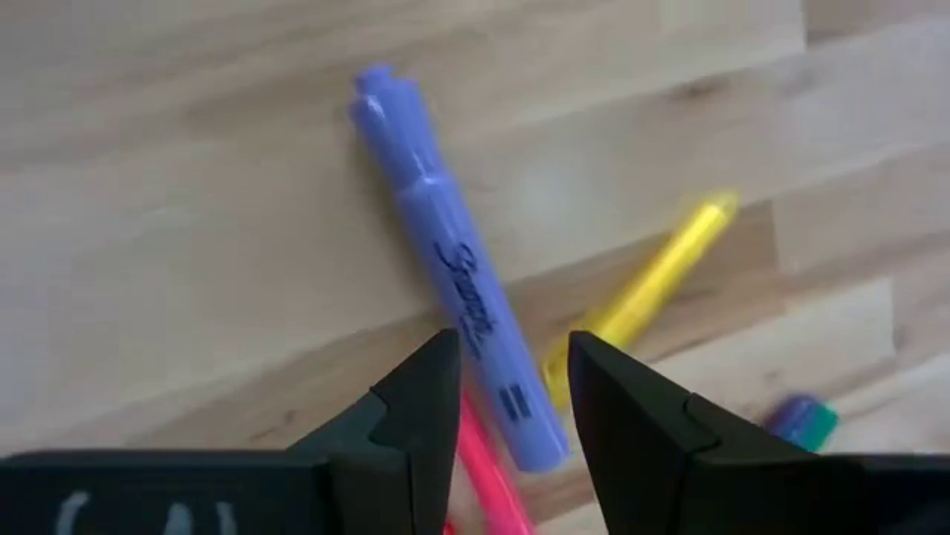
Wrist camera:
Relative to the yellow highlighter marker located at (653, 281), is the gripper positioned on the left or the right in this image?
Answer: Left
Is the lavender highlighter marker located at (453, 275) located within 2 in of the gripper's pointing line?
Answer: Yes
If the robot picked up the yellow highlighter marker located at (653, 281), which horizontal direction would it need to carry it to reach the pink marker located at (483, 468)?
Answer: Left
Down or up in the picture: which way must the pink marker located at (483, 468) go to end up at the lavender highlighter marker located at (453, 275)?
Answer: Up
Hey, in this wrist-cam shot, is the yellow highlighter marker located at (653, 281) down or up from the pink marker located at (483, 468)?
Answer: Up
